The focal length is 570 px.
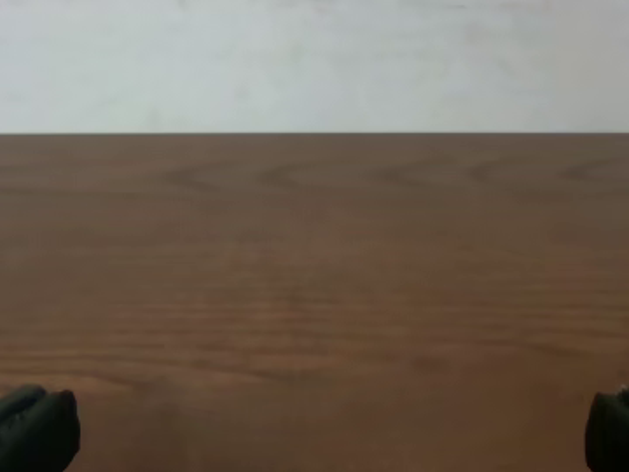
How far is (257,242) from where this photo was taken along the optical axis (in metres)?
0.437

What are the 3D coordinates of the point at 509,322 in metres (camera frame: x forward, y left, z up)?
(0.372, -0.129, -0.057)

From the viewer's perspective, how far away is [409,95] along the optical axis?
61.1 cm

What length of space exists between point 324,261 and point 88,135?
31.1cm

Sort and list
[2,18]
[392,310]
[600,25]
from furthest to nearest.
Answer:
[600,25] → [2,18] → [392,310]

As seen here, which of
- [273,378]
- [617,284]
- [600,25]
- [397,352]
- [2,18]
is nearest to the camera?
[273,378]

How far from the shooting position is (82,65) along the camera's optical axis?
0.549 meters

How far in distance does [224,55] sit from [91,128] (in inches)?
6.15

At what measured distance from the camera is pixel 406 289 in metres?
0.395

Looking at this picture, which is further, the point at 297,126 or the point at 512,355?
the point at 297,126

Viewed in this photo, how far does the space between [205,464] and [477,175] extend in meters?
0.385

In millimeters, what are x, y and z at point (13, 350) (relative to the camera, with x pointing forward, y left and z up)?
(333, 173, -65)

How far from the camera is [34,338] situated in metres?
0.342

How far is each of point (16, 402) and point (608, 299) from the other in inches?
15.75

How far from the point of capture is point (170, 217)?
460 mm

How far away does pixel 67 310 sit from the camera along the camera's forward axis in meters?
0.363

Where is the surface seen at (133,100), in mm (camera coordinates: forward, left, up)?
(573, 181, 137)

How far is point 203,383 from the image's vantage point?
319mm

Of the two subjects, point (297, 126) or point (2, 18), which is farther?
point (297, 126)

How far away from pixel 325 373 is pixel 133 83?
1.241 feet

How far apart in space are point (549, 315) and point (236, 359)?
0.686 feet

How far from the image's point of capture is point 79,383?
0.314 metres

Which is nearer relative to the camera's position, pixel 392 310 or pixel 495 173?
pixel 392 310
